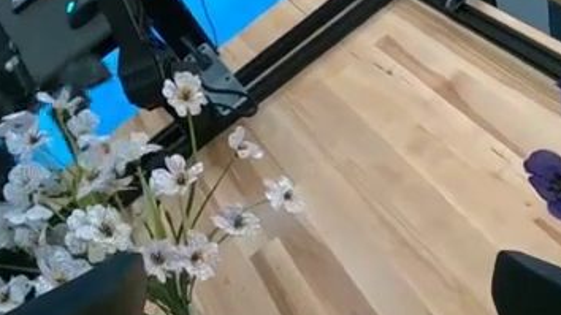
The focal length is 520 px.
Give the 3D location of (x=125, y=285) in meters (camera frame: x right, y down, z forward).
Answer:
(-0.028, 0.024, 0.093)

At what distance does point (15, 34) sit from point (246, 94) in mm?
722

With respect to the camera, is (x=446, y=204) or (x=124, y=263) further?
(x=446, y=204)

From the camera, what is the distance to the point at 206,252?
33.4cm

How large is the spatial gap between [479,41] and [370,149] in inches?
7.89

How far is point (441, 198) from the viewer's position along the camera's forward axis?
1.851 feet

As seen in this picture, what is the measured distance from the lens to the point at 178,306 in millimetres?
422

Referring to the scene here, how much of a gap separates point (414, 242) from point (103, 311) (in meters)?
0.499

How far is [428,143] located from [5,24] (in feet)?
3.590

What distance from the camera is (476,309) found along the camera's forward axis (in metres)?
0.481

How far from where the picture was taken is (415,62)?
0.697m

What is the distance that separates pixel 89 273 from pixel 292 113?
661 mm

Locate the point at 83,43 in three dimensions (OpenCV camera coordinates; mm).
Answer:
(-386, -222, 1018)

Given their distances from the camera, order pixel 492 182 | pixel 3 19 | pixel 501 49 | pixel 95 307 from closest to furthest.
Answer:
pixel 95 307
pixel 492 182
pixel 501 49
pixel 3 19

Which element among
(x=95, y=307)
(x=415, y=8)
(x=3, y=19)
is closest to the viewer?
(x=95, y=307)

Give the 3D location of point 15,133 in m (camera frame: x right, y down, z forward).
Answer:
(-0.181, -0.016, 0.350)

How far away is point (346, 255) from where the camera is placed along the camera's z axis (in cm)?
57.4

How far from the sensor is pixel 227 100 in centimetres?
78.4

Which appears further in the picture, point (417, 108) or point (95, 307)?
point (417, 108)

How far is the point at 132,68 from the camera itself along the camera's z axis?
2.264 ft

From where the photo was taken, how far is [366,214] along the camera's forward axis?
59.3 cm

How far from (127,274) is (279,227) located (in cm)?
54.8

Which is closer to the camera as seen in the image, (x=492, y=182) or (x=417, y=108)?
(x=492, y=182)
